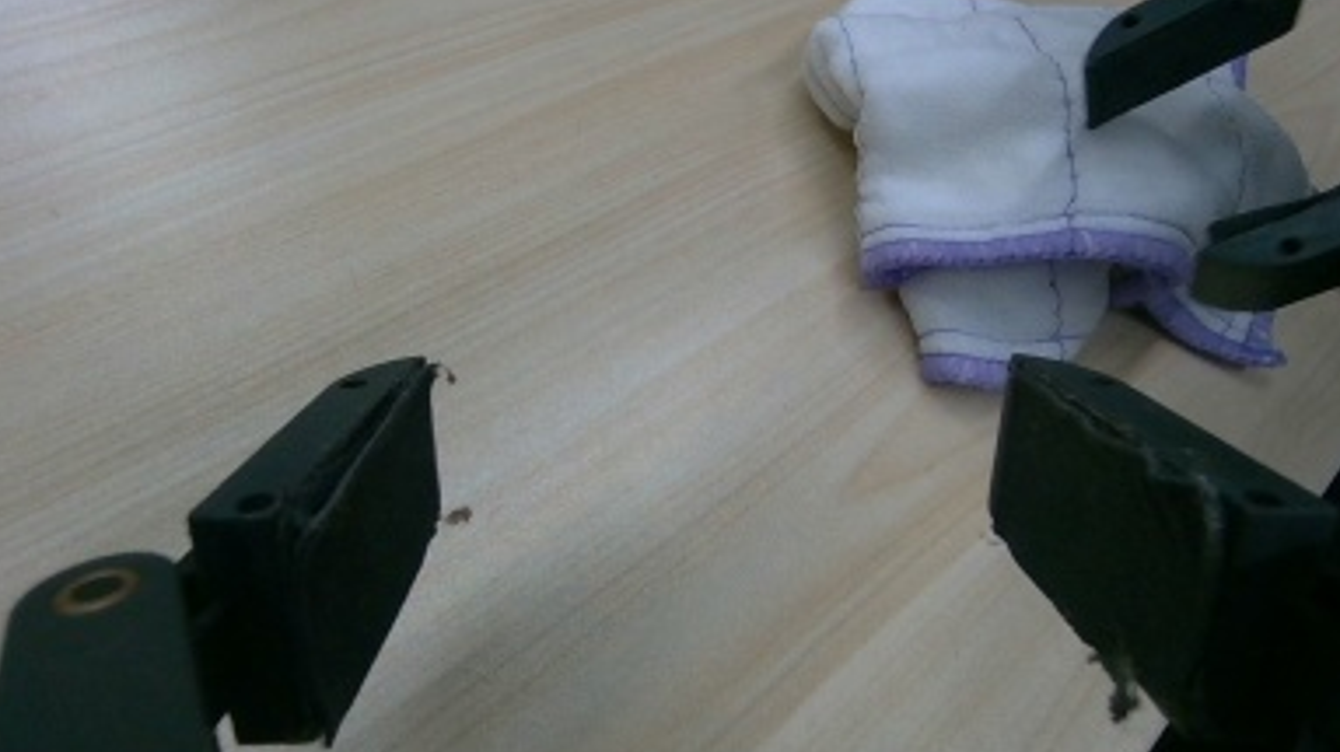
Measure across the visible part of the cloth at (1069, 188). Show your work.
Real size ~ 10.7 cm
Opposite edges: (858, 188), (1306, 188)
Apparent size = 1306 - 858 = 448 px
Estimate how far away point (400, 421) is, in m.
0.083
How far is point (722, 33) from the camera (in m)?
0.227
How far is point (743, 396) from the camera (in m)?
0.158
